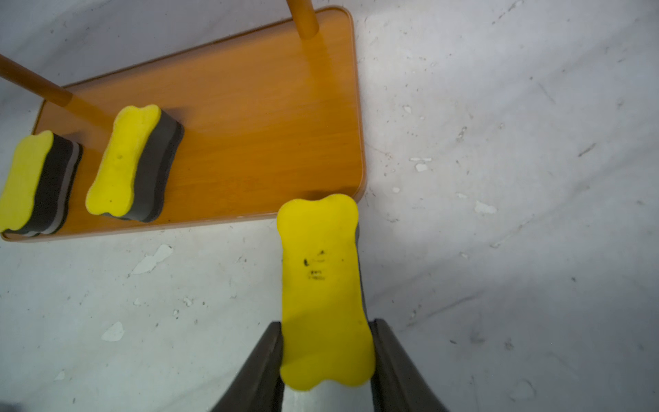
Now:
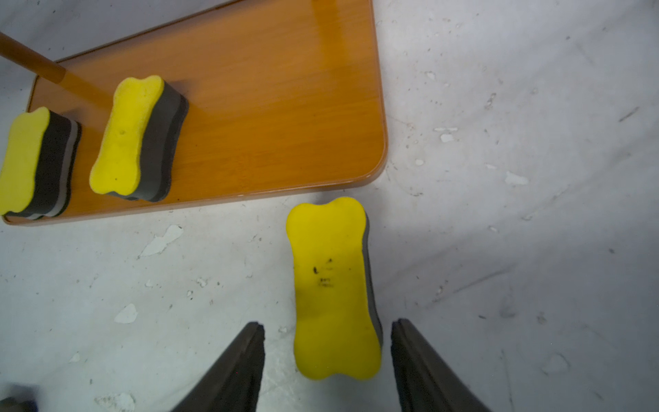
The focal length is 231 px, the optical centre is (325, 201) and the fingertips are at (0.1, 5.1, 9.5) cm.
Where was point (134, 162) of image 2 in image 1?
[129, 185]
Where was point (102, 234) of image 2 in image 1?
[95, 252]
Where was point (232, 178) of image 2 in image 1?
[221, 200]
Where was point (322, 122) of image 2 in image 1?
[306, 150]
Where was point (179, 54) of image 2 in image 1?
[178, 83]
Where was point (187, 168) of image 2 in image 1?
[179, 190]
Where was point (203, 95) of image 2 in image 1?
[198, 122]
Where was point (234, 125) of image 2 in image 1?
[225, 151]
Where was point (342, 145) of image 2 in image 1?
[324, 172]
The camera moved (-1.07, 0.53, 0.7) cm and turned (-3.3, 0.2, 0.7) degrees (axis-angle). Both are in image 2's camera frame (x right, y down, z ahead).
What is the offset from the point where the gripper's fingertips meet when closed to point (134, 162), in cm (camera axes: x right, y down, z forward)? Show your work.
In image 1: (129, 185)
Lens distortion: small, but non-square pixels can throw off triangulation
Depth by eye ≈ 13.1 cm
Right of the camera = (x − centre x) × depth / focal length = (134 − 325) × 13.1 / 231 = -10.8 cm
Down from the camera = (y − centre y) × depth / focal length = (162 − 201) × 13.1 / 231 = -2.2 cm
From the fingertips = (right, down, depth) − fingertips = (-10.8, -2.2, 13.1) − (0.1, 5.1, 9.5) = (-10.9, -7.3, 3.6) cm
If I closed now, would that point be between the fingertips? no
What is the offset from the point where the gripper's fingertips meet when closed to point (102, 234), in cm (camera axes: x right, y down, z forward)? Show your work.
In image 1: (95, 252)
Lens distortion: small
Without the rotation = (95, 252) rotated by (3.3, -0.2, -0.7) degrees = (97, 241)
Shift in y = 241 − 234 = 7 px, too small to triangulate
Depth by eye ≈ 16.6 cm
Right of the camera ≈ -16.1 cm
Down from the camera ≈ 2.2 cm
From the fingertips = (right, down, depth) − fingertips = (-16.1, 2.2, 16.6) − (0.1, 5.1, 9.5) = (-16.2, -2.9, 7.1) cm
If I closed now, would that point be between the fingertips? no
